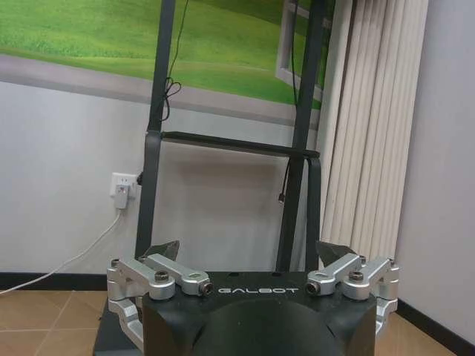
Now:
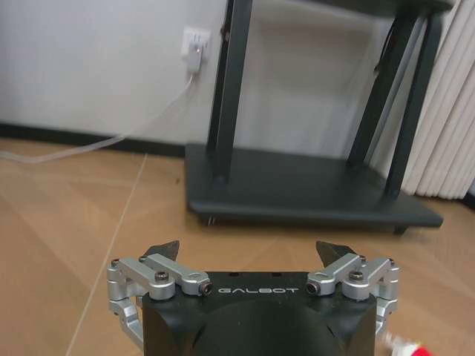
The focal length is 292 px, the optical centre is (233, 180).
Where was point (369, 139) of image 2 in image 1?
[288, 257]
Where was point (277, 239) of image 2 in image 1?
out of view
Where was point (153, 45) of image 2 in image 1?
[83, 189]
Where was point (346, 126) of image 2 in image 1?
[269, 244]
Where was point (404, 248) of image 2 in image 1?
out of view
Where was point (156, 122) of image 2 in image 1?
[85, 257]
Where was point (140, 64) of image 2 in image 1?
[70, 205]
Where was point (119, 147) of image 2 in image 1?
[44, 286]
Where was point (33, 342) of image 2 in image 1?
out of view
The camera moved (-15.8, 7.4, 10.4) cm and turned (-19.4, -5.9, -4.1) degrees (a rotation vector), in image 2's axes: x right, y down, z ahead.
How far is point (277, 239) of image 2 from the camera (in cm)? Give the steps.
Same point in image 1: out of view, so can't triangulate
Depth ≈ 72.2 cm
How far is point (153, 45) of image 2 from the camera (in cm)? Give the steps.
Same point in image 1: (83, 189)
Lens distortion: small
Without the rotation = (83, 189) rotated by (19.4, 5.9, 4.1) degrees = (116, 79)
Parallax in x = 116 - 153 = -37 px
Pixels from centre = 116 - 233 = -117 px
Depth = (focal length * move right - pixels from centre * move ahead) / parallax = (292 * (-15.8) - (-117) * 10.4) / (-37) = (-4613.6 - (-1216.8)) / (-37) = -3396.8 / (-37) = 91.8 cm
